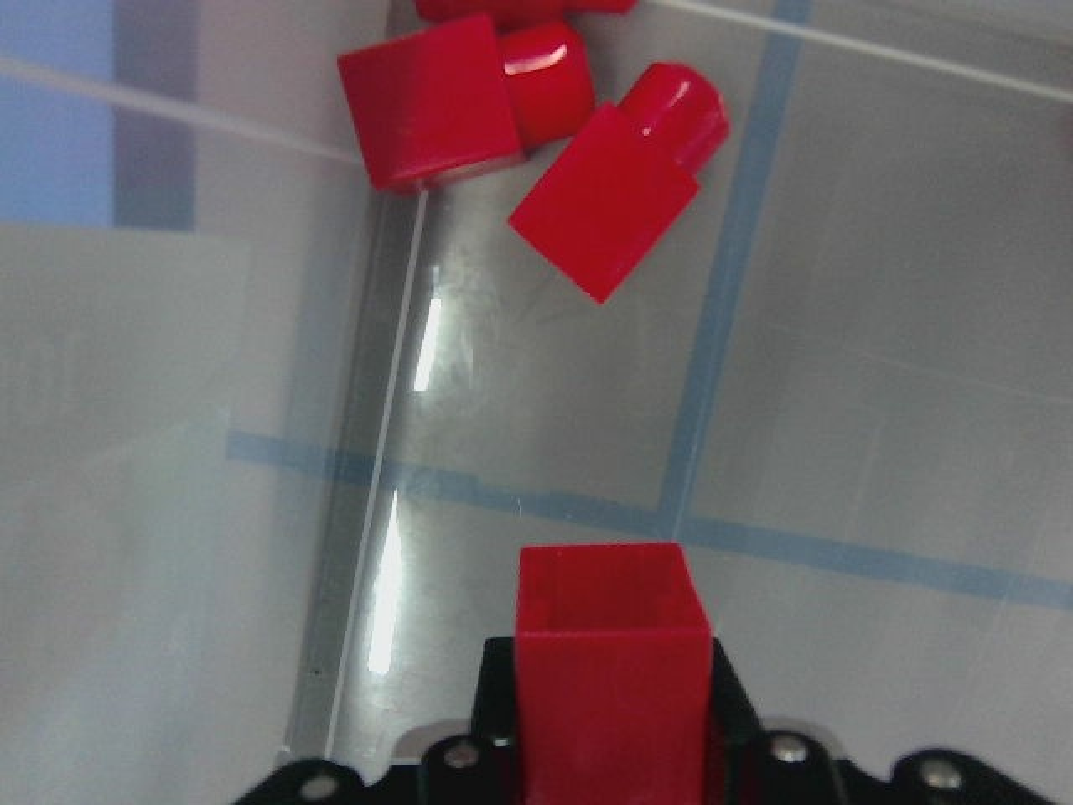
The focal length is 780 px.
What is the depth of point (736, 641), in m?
0.250
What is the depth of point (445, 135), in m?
0.186
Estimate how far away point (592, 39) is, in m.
0.209
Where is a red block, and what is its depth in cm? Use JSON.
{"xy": [612, 636], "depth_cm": 11.9}
